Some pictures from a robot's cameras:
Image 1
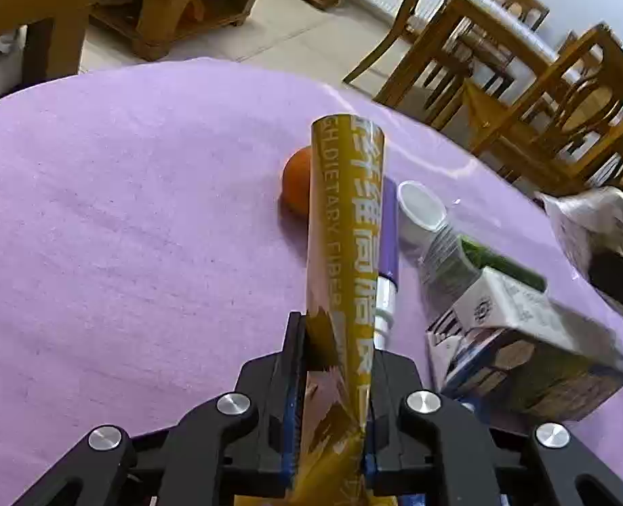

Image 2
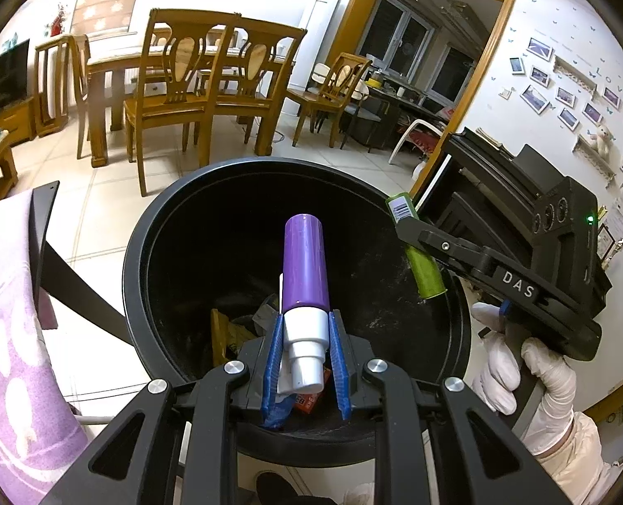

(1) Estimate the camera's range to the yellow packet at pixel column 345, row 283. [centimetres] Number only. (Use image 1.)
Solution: 8.6
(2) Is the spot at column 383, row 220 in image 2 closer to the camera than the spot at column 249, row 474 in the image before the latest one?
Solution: no
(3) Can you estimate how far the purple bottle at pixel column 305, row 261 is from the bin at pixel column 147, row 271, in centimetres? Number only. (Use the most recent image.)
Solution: 10.2
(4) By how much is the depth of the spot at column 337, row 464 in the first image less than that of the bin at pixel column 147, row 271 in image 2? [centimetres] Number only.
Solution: 5.5
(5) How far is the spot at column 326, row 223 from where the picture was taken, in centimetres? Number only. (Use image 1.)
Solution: 9.0
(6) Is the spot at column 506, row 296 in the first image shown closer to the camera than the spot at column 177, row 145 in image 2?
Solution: yes
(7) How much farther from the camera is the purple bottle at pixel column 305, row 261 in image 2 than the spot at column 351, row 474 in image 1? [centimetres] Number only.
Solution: 5.7
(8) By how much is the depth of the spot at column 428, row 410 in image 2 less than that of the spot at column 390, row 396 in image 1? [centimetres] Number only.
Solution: 2.0
